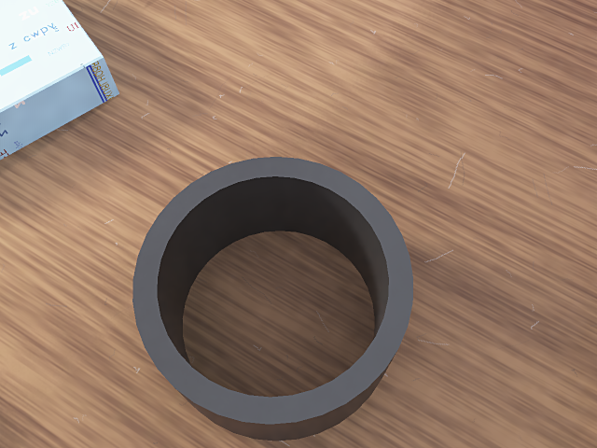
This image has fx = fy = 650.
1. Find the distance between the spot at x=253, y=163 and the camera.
23.1 cm
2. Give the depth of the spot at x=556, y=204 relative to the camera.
27.7 cm
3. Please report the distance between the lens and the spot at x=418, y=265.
26.6 cm
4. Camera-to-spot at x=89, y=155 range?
28.9 cm
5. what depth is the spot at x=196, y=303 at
26.0 cm
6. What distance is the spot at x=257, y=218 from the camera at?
26.0 cm
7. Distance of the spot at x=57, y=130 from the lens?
29.4 cm
